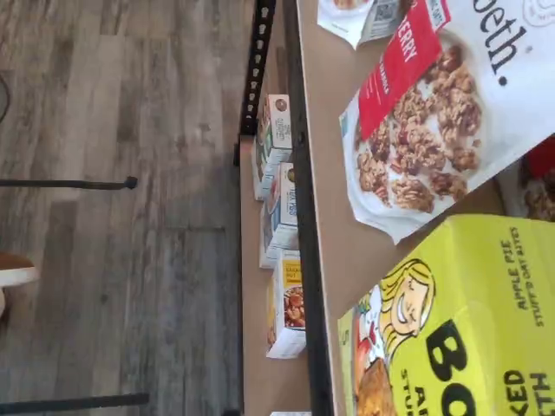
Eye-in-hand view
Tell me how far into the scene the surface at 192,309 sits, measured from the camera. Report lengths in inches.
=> About 42.4 in.
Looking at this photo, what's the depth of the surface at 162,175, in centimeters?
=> About 121.8 cm.
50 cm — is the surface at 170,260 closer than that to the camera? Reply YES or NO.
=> NO.
